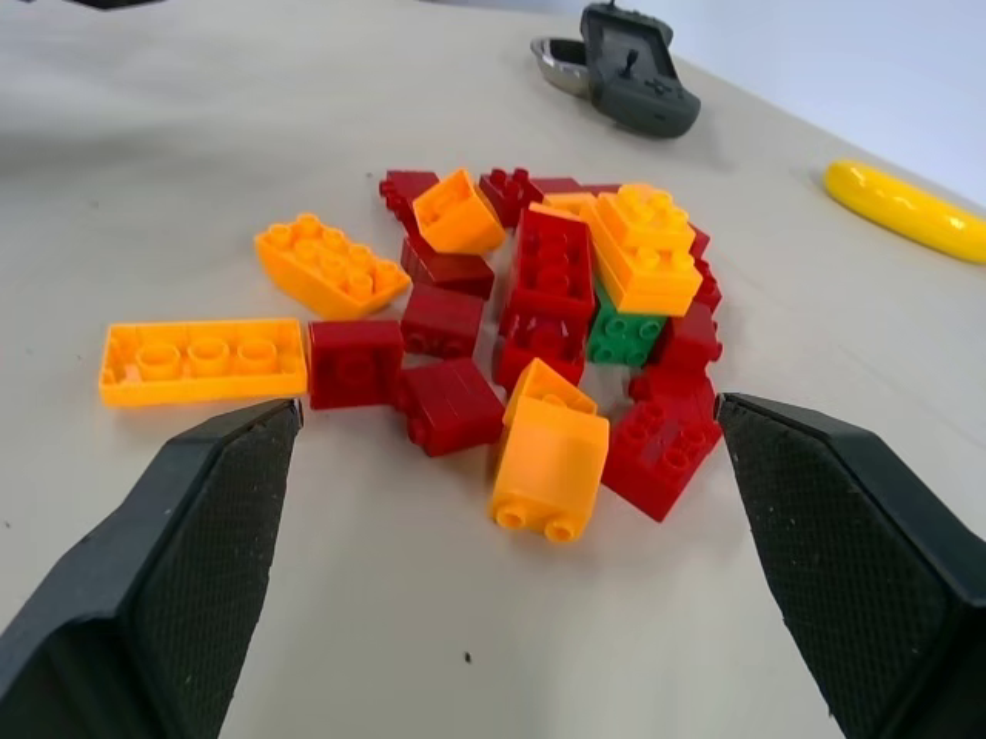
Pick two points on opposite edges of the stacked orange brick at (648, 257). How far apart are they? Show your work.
Physical span ≈ 6.1 cm
Opposite edges: (601, 194), (687, 310)
Span in the image = √((687 - 601)² + (310 - 194)²) = 144 px
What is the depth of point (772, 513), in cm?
8.6
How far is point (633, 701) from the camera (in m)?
0.160
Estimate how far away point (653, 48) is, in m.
0.536
